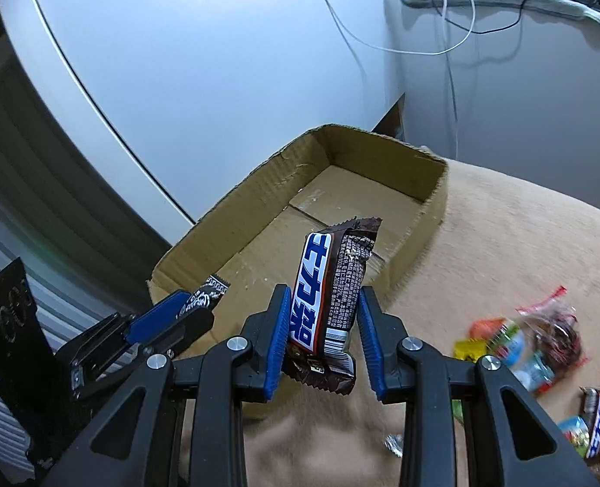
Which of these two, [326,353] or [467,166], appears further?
[467,166]

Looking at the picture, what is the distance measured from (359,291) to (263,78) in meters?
0.323

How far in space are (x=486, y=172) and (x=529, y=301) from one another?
0.153m

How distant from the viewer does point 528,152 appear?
0.466 m

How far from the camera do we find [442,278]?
202 millimetres

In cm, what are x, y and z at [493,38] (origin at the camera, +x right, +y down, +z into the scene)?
(40.1, -42.8, 32.3)

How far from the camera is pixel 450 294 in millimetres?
192

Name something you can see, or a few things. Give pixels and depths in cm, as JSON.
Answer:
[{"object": "brown chocolate bar", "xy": [331, 294], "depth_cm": 11.0}, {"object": "tan tablecloth", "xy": [515, 246], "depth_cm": 18.5}]

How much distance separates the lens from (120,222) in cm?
35.9

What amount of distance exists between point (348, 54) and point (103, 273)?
0.583 metres

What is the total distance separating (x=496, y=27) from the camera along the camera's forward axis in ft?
0.970

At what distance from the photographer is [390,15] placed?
0.431 m

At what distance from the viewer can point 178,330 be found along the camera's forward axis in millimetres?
143

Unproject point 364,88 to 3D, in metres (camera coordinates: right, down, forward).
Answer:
(0.130, -0.321, 0.479)

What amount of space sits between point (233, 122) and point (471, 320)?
1.104 ft

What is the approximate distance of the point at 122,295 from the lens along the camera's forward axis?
395 millimetres

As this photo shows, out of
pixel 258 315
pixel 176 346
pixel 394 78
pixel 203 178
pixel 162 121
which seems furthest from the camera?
pixel 394 78

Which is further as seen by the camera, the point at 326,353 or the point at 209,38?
the point at 209,38
